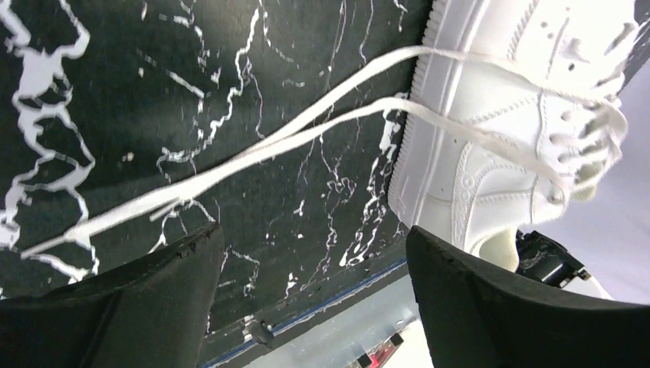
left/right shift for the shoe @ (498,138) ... 109 mm to the right
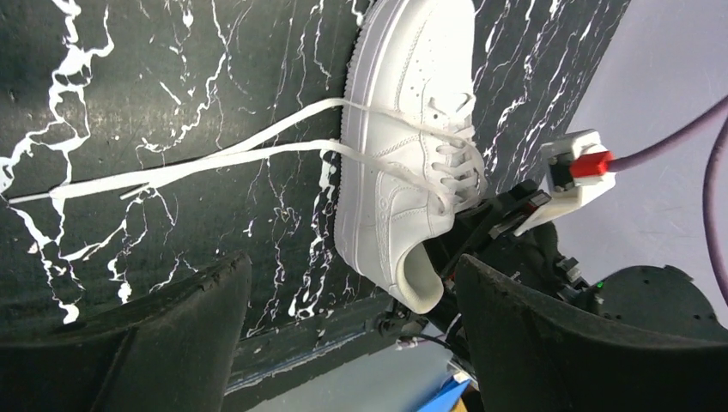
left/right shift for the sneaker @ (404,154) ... 41 mm to the right
